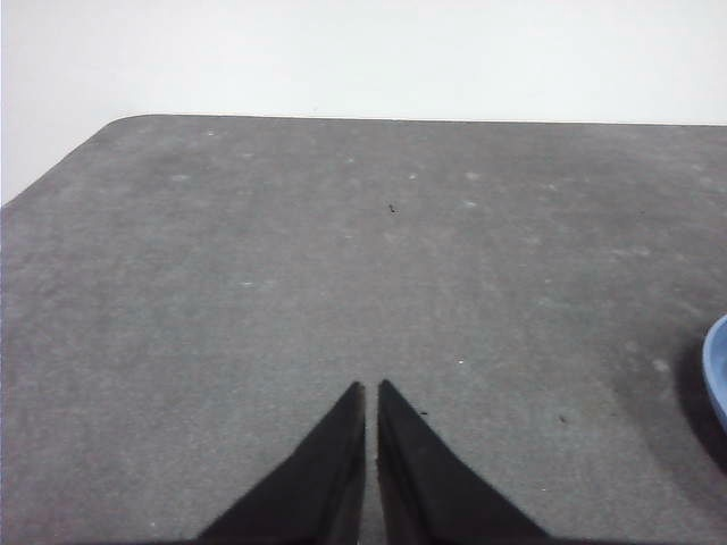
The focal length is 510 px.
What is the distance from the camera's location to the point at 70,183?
50.7cm

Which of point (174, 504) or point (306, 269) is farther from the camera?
point (306, 269)

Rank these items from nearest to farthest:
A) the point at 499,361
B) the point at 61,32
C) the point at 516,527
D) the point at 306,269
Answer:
the point at 516,527 < the point at 499,361 < the point at 306,269 < the point at 61,32

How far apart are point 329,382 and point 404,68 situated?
20.16 inches

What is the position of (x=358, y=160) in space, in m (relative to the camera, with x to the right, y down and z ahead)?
(-0.016, -0.127, 0.580)

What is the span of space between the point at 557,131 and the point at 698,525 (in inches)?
22.35

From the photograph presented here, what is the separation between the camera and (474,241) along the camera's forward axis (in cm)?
43.1

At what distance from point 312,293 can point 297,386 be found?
0.090m

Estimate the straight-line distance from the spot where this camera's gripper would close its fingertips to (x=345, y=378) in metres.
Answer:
0.171

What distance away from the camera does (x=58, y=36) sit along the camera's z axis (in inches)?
25.08

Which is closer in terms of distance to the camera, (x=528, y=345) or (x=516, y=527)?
(x=516, y=527)

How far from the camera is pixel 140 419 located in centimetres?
26.3

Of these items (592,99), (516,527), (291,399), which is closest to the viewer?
(516,527)

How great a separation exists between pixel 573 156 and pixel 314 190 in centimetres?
31.8

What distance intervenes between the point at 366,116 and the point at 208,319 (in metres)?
0.458

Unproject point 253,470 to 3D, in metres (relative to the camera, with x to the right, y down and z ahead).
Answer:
(-0.055, 0.091, 0.239)

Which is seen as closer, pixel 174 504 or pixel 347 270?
pixel 174 504

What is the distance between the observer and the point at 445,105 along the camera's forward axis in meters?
0.702

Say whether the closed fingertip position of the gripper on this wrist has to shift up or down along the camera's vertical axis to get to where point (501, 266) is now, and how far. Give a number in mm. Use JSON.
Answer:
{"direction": "up", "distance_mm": 35}

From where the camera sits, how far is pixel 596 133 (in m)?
0.688

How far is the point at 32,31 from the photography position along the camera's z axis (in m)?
0.631

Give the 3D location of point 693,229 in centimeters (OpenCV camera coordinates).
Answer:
(28.6, -3.8, 46.1)

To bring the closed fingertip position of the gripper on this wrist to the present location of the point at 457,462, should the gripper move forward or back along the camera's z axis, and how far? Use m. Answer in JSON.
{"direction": "back", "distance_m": 0.038}

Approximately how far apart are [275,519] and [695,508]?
9.20 inches

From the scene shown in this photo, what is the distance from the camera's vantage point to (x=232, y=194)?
1.622ft

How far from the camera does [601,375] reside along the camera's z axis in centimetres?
29.9

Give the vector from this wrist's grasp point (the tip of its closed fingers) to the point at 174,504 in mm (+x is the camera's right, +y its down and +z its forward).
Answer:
(-86, 71, 101)
